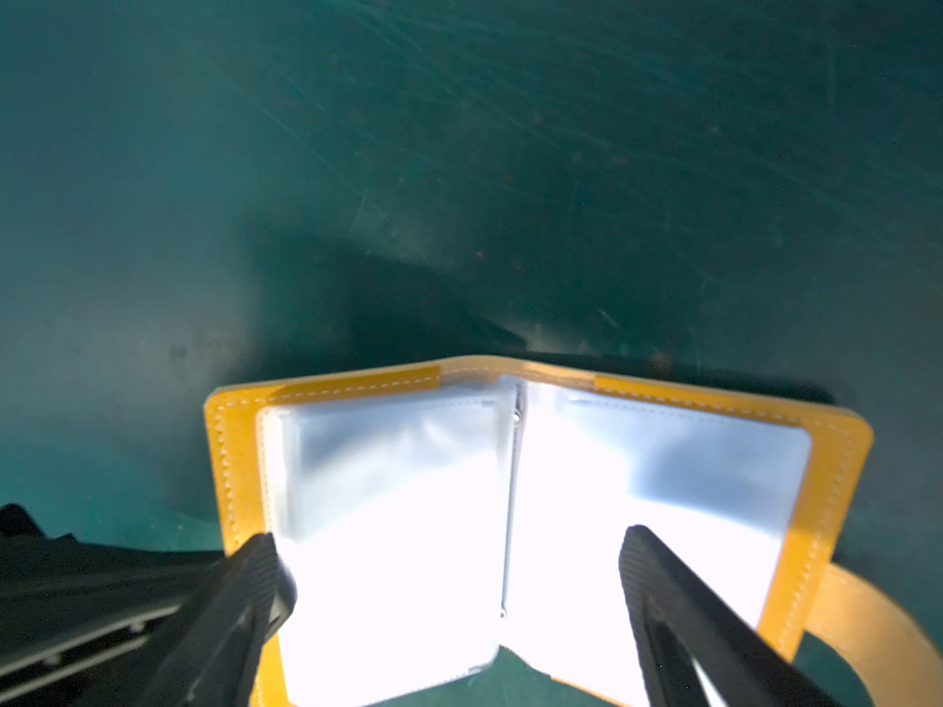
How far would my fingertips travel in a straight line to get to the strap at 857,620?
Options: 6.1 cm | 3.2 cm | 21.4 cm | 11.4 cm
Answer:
11.4 cm
